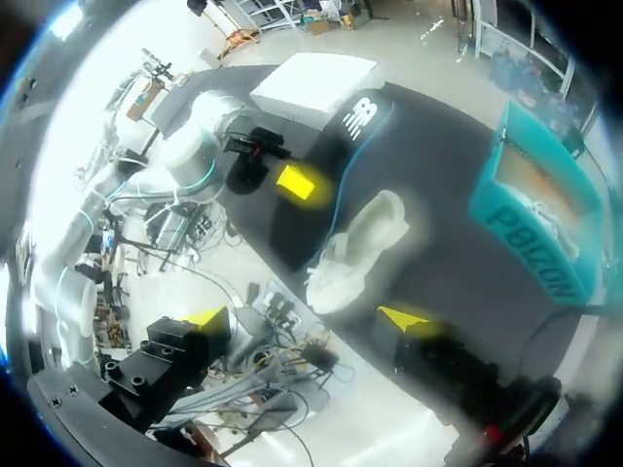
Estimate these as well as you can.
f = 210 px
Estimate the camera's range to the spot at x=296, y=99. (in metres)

0.496 metres

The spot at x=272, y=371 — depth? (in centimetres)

102.8 centimetres

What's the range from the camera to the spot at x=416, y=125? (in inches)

17.5 inches

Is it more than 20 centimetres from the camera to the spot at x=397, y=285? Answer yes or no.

yes

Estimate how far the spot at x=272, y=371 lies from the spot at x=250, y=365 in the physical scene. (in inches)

6.1 inches

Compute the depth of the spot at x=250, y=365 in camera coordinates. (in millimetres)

955 millimetres

